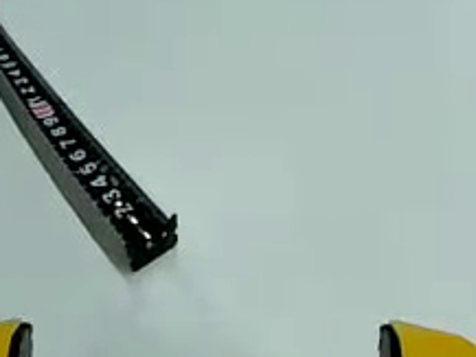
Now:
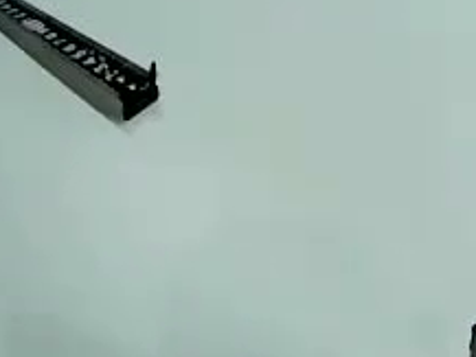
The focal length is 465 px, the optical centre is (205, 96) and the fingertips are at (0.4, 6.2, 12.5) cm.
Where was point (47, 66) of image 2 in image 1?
[48, 169]
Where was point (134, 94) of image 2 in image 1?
[144, 246]
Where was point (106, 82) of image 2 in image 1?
[114, 220]
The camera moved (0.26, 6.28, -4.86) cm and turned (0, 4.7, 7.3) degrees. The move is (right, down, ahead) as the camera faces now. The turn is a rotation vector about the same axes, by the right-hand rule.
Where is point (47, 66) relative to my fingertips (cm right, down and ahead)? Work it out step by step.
Same point in image 1: (48, 169)
Lens distortion: small
Without the rotation = (48, 169) rotated by (0, -4.7, -7.3) degrees = (15, 194)
Disparity in y = 194 - 66 = 128 px
Pixels from centre = 194 - 96 = 98 px
Depth = (focal length * move down - pixels from centre * move ahead) / disparity = (465 * 6.28 - 98 * (-4.86)) / 128 = (2920.2 - (-476.28)) / 128 = 3396.48 / 128 = 26.5 cm
Right of the camera ≈ -9.4 cm
Down from the camera ≈ -1.8 cm
Offset = (right, down, depth) - fingertips = (-9.4, -1.8, 26.5) - (0.4, 6.2, 12.5) = (-9.8, -8.0, 14.0) cm
Between the fingers? no
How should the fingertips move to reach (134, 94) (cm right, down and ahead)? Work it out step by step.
Same point in image 1: (144, 246)
Lens distortion: small
Without the rotation = (144, 246) rotated by (0, -4.7, -7.3) degrees = (125, 257)
Disparity in y = 257 - 94 = 163 px
Pixels from centre = 257 - 96 = 161 px
Depth = (focal length * move down - pixels from centre * move ahead) / disparity = (465 * 6.28 - 161 * (-4.86)) / 163 = (2920.2 - (-782.46)) / 163 = 3702.66 / 163 = 22.7 cm
Right of the camera = (x - centre x) * depth / focal length = (134 - 205) * 22.7 / 465 = -3.5 cm
Down from the camera = (y - centre y) * depth / focal length = (94 - 96) * 22.7 / 465 = -0.1 cm
Offset = (right, down, depth) - fingertips = (-3.5, -0.1, 22.7) - (0.4, 6.2, 12.5) = (-3.9, -6.3, 10.2) cm
Between the fingers? no
